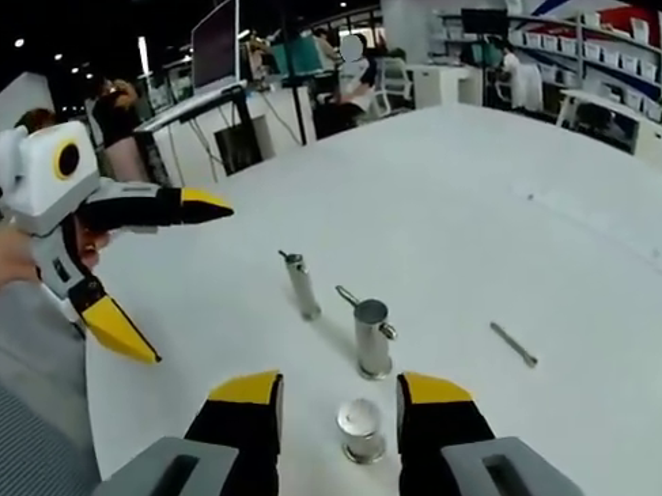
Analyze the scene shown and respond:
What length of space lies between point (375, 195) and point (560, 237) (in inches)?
10.13

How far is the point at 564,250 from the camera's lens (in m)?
0.247

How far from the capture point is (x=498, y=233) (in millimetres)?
290

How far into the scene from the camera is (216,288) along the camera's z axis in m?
0.286

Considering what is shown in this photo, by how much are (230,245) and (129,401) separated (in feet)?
0.735

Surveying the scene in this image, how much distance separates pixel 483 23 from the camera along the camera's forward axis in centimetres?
243.9

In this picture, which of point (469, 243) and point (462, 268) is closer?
point (462, 268)

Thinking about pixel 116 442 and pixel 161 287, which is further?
pixel 161 287

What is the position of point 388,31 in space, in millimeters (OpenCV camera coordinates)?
(1108, -4101, 4270)

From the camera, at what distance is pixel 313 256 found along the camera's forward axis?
307 mm

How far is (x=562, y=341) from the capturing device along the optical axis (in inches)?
6.67

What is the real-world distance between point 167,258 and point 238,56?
0.483 metres

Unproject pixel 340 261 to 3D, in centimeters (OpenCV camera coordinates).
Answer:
(1.0, 1.4, 29.3)

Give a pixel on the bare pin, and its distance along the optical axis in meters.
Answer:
[359,430], 0.103 meters

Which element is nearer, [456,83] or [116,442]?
[116,442]

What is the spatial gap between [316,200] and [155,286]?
24.8 centimetres

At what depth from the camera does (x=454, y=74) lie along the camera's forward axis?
9.299ft

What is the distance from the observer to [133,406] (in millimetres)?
176
